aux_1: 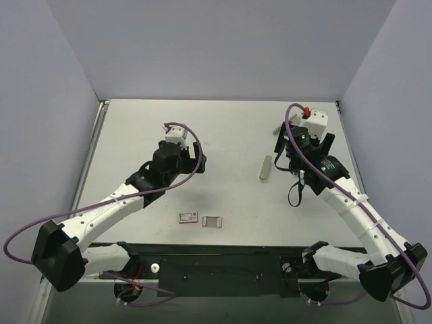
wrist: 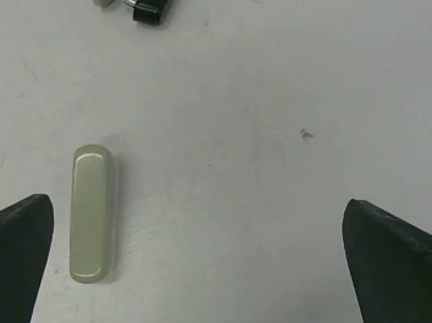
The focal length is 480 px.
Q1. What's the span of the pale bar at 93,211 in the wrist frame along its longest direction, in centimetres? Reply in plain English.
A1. The length of the pale bar at 93,211 in the wrist frame is about 10 cm.

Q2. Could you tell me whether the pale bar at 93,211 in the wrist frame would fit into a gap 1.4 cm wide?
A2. no

